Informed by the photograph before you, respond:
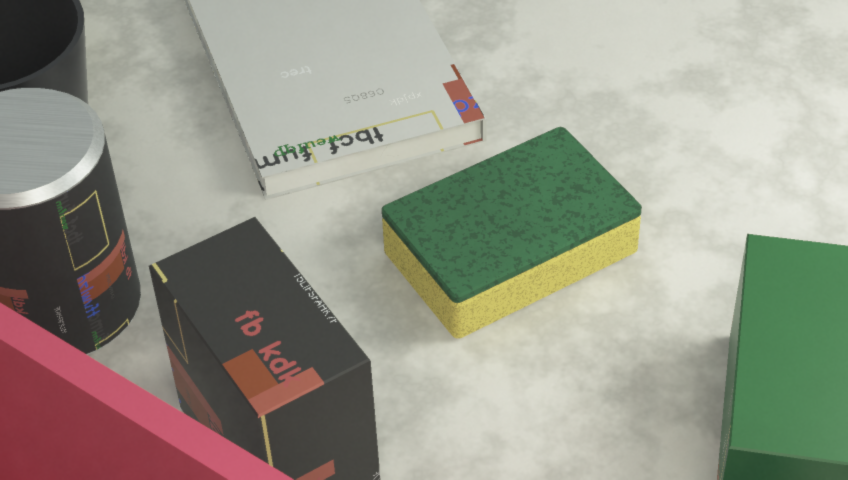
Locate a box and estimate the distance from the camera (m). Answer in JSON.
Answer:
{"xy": [266, 357], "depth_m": 0.636}

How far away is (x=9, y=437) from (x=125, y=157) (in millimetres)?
337

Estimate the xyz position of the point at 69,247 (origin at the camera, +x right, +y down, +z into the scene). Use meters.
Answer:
(-0.153, 0.003, 0.709)

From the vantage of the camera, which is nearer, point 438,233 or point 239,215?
point 438,233

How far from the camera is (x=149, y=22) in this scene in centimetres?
92.8

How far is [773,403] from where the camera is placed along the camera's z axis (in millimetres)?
647

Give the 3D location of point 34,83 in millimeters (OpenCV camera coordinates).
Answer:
(-179, -72, 759)

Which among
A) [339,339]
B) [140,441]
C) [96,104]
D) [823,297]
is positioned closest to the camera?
[140,441]

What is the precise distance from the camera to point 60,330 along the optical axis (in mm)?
742

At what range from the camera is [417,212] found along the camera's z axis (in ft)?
2.547

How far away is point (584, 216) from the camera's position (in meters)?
0.772

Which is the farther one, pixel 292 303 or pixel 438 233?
pixel 438 233

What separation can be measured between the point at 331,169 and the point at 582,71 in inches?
6.06

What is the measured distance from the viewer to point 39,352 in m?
0.481

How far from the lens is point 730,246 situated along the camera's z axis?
79.9 centimetres

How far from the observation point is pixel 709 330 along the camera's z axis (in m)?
0.764

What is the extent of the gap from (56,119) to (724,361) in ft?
1.040

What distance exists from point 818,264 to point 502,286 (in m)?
0.143
